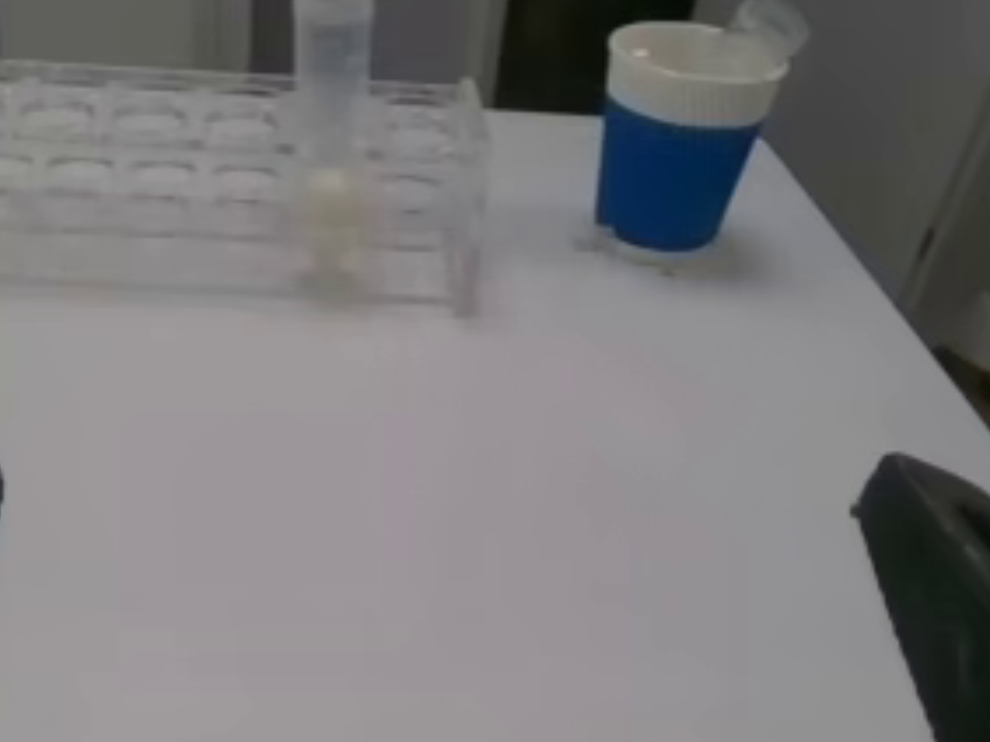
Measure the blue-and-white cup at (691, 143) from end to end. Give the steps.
Real span ≈ 10.1 cm
Opposite edges: (682, 252), (701, 25)
Apparent span = √((701 − 682)² + (252 − 25)²) = 228 px
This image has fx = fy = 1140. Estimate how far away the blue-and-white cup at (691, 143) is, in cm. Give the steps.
Depth = focal length × real span ÷ apparent span = 1140 × 10.1 ÷ 228 = 50.5 cm
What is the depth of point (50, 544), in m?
0.36
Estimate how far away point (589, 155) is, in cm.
62.9
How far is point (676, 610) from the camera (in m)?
0.36
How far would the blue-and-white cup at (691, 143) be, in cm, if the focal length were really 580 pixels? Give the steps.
Depth = focal length × real span ÷ apparent span = 580 × 10.1 ÷ 228 = 25.7 cm
